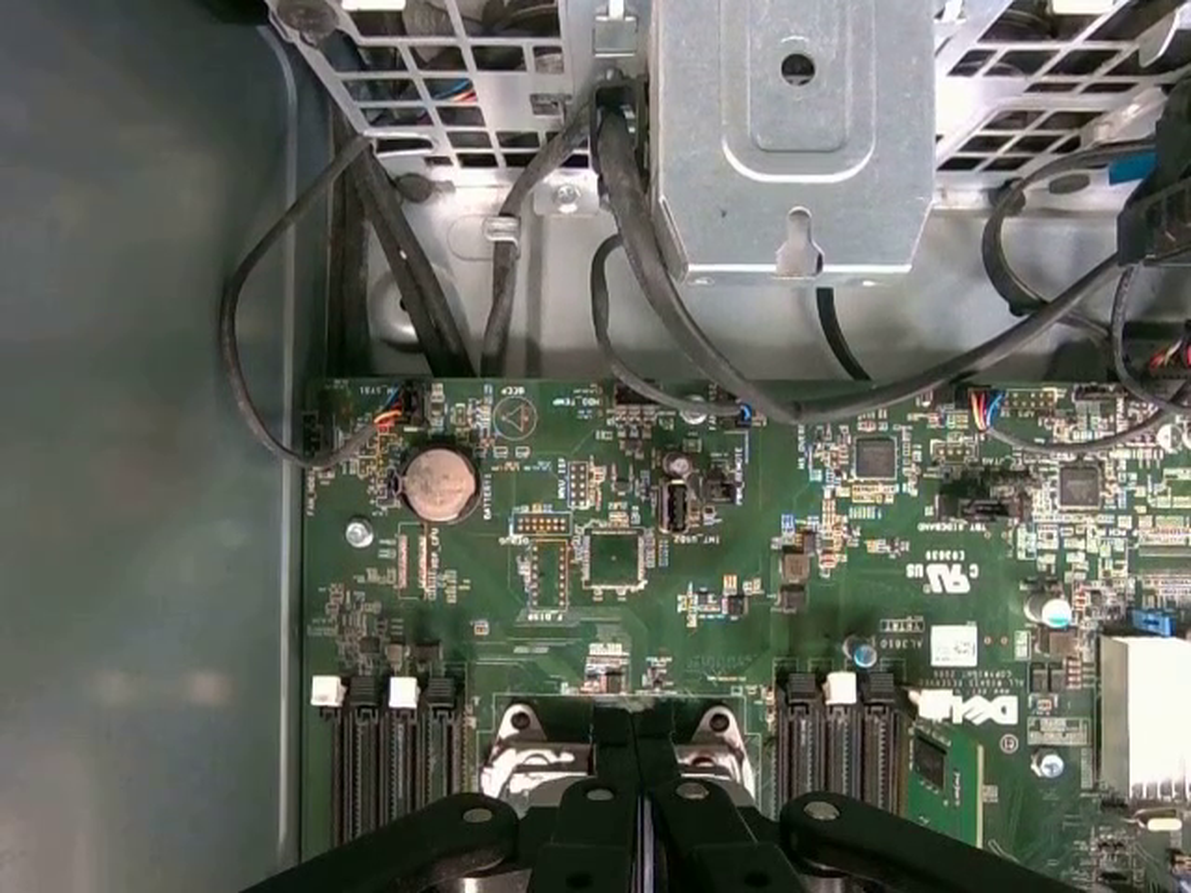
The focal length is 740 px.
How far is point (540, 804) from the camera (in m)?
0.117
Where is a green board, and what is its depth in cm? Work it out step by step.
Position in the image: (561, 590)
Edge pixels: (305, 544), (1094, 650)
Apparent size = √((1094 − 305)² + (650 − 544)²) = 796 px
Physical size ≈ 22.6 cm
Distance from the camera = focal length × physical size ÷ apparent size = 740 × 22.6 ÷ 796 = 21.0 cm
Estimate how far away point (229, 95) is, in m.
0.172
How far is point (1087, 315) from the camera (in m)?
0.210
